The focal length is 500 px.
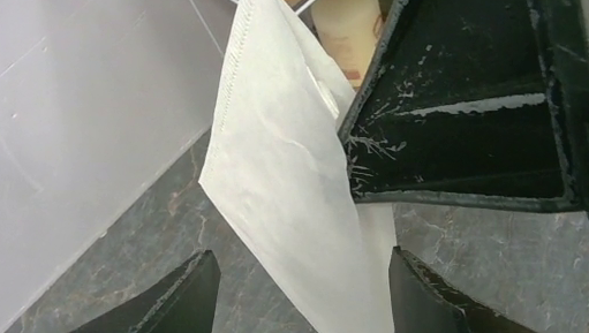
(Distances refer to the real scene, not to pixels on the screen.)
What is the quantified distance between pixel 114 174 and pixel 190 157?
0.337ft

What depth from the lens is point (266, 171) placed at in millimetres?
163

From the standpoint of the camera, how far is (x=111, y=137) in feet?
2.035

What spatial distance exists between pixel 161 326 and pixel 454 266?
0.453 meters

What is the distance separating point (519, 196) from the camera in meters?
0.107

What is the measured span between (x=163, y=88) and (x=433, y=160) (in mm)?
557

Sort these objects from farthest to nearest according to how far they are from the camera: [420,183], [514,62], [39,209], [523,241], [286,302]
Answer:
[39,209] > [286,302] > [523,241] > [420,183] > [514,62]

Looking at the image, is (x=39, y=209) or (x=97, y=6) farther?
(x=39, y=209)

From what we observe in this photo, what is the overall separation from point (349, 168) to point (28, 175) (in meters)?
0.529

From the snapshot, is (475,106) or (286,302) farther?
(286,302)

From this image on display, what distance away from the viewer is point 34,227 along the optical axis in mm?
602

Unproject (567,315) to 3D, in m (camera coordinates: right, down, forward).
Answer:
(0.251, 0.137, 0.440)

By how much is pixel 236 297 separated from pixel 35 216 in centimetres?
26.3

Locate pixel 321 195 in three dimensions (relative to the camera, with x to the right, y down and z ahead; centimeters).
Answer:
(0.9, 0.9, 15.9)

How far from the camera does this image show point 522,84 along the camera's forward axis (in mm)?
108

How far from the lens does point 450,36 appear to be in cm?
11.6

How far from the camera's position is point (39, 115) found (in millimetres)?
551

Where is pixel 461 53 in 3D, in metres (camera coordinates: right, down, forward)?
(0.039, -0.026, 0.116)

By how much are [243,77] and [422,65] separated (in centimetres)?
5.9

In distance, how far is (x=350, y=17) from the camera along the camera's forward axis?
567mm

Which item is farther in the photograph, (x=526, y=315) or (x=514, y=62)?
(x=526, y=315)

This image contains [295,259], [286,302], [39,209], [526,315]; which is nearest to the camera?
[295,259]

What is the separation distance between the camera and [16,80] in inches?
20.52
